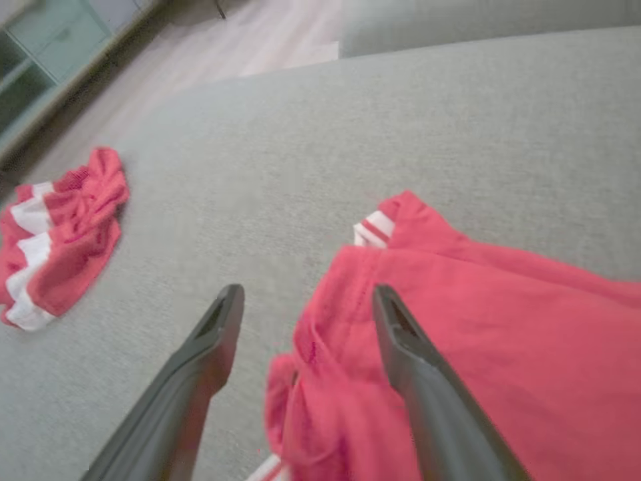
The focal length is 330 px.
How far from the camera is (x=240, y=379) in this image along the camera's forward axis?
181 mm

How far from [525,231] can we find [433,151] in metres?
0.085

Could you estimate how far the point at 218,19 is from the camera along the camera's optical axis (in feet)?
6.130

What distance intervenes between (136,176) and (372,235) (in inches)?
11.85

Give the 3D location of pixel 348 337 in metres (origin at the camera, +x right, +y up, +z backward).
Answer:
(0.012, -0.042, -0.139)

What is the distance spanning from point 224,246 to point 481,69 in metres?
0.243

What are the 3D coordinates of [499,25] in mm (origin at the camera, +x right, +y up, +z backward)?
(207, 249, -404)

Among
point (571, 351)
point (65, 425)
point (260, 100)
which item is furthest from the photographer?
point (260, 100)

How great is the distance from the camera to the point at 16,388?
0.249 m

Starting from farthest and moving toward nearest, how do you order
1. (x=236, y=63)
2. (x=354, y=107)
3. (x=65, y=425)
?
(x=236, y=63) > (x=354, y=107) > (x=65, y=425)

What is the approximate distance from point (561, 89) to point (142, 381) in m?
0.342

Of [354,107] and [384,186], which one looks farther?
[354,107]

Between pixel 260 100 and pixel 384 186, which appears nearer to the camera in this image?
pixel 384 186

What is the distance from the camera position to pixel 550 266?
0.142 meters

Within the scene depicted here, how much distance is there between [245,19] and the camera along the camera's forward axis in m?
1.729

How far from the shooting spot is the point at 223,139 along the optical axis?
342 millimetres

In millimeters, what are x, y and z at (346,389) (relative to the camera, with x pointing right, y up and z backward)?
(11, -59, -127)

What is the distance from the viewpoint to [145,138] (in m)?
0.416

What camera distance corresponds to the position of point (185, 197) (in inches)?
11.87

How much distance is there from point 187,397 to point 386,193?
18.2cm

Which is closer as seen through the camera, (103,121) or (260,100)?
(260,100)

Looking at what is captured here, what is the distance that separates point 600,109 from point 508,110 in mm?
51

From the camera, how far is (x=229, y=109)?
0.377 metres
